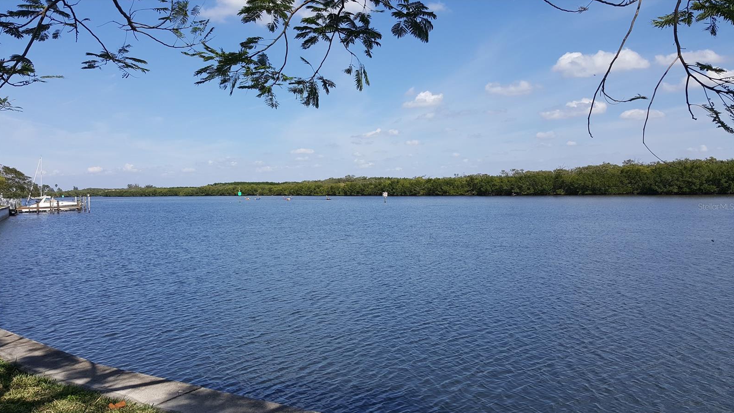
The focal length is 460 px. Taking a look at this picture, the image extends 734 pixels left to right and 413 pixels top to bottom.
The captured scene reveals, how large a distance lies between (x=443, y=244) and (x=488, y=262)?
751 cm

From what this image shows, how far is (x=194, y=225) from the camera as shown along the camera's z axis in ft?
172

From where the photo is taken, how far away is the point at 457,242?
3160 centimetres

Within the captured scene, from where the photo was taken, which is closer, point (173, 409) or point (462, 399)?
point (173, 409)

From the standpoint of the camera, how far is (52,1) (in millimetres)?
4806

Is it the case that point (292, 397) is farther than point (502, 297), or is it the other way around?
point (502, 297)

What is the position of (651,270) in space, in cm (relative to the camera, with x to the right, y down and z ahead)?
(1268, 283, 2063)

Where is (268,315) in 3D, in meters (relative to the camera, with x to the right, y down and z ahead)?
(-3.01, 3.35, 14.17)

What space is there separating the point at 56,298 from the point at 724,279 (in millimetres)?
25400

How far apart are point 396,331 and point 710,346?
7.61 metres

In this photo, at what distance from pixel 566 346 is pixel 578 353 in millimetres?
460

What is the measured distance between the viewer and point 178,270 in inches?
889

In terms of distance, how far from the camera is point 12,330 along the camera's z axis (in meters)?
12.8

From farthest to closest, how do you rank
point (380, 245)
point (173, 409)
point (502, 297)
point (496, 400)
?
point (380, 245)
point (502, 297)
point (496, 400)
point (173, 409)

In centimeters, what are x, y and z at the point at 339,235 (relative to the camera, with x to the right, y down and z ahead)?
(-224, 237, 3738)

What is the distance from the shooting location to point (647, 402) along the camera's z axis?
8551 millimetres

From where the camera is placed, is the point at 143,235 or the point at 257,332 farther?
the point at 143,235

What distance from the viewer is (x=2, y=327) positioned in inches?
515

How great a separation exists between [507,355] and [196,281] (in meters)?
13.8

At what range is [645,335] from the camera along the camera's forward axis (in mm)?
12037

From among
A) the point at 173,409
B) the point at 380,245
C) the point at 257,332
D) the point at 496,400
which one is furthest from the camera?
the point at 380,245

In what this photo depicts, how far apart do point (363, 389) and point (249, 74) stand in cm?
683

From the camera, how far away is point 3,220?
5860 centimetres
